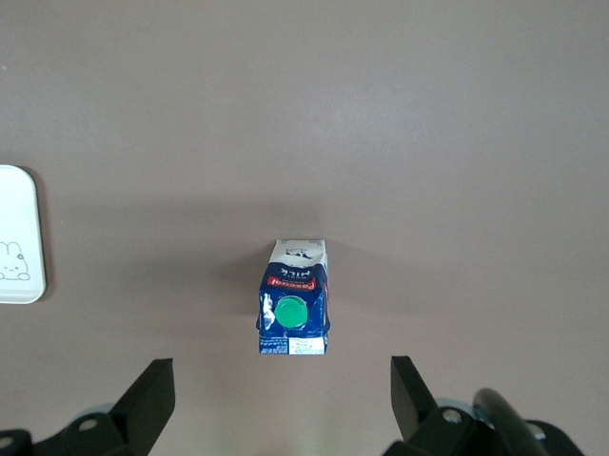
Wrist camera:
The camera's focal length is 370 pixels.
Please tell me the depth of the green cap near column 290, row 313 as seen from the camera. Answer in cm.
The depth is 37.8 centimetres.
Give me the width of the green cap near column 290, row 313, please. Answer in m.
It's about 0.033 metres across.
